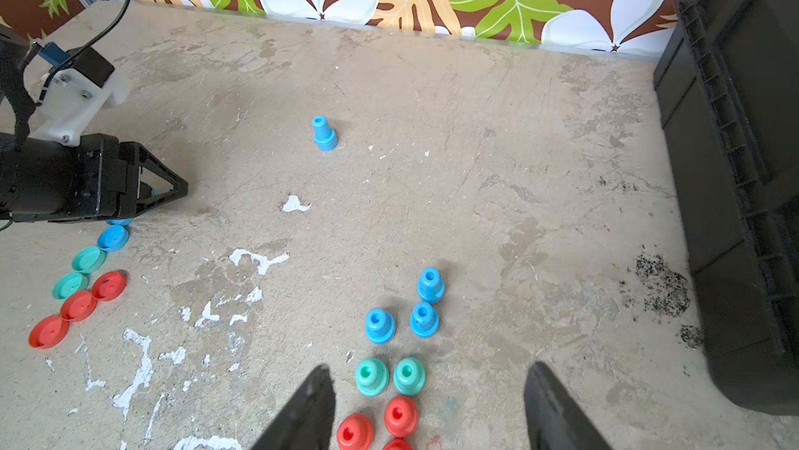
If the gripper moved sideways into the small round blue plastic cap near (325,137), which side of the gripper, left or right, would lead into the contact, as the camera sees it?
Left.
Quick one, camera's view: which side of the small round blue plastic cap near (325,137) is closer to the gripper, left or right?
Right.
